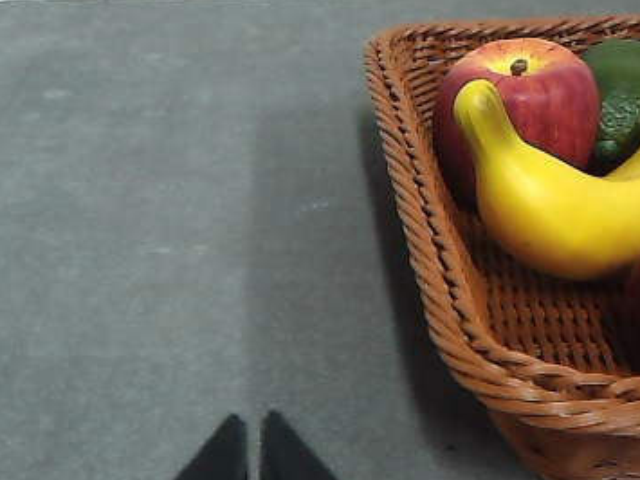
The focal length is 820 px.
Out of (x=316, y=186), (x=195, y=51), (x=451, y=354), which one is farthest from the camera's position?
(x=195, y=51)

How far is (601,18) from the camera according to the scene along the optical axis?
448 millimetres

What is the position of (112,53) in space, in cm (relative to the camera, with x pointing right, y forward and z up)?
(-15.1, 58.7, 13.6)

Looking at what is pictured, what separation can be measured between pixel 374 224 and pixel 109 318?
0.133 meters

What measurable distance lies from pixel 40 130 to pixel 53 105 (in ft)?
0.124

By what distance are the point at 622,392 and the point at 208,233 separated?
0.216 meters

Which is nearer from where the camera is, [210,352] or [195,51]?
[210,352]

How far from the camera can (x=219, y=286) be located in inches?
13.65

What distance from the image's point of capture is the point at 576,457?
0.243 metres

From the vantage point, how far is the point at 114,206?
1.310ft

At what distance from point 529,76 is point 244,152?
0.164 meters

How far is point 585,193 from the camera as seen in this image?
302mm

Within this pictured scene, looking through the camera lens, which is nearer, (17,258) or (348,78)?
(17,258)

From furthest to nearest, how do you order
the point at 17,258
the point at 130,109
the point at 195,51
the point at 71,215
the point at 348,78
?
the point at 195,51
the point at 348,78
the point at 130,109
the point at 71,215
the point at 17,258

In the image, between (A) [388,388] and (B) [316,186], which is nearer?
(A) [388,388]

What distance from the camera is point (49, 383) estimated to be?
0.294 metres

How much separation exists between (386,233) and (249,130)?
0.130 m

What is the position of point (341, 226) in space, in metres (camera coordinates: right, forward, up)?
(0.010, 0.387, 0.006)

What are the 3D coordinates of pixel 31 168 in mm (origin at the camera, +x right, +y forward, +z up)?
(-155, 430, 38)

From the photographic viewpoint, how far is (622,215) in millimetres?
308

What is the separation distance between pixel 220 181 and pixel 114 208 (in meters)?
0.058

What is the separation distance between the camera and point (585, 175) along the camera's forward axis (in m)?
0.308

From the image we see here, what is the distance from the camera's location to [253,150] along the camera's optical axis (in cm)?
45.3
